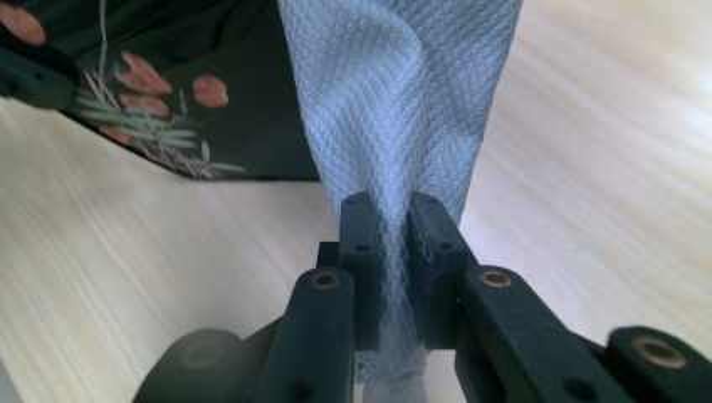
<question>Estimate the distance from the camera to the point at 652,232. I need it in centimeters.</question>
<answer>20 centimetres</answer>
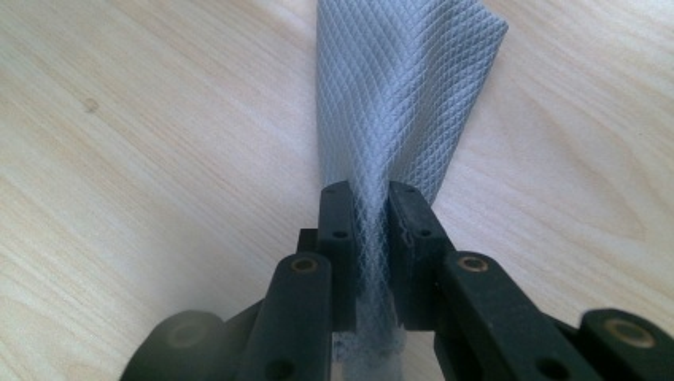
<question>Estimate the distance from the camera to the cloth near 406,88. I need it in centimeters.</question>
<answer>10 centimetres</answer>
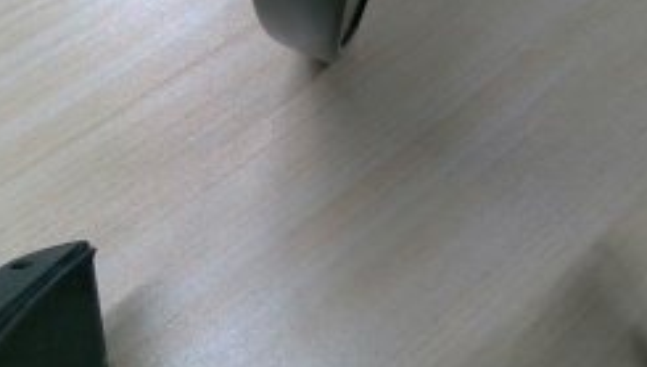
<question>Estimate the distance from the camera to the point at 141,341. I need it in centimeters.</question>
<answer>10 centimetres</answer>
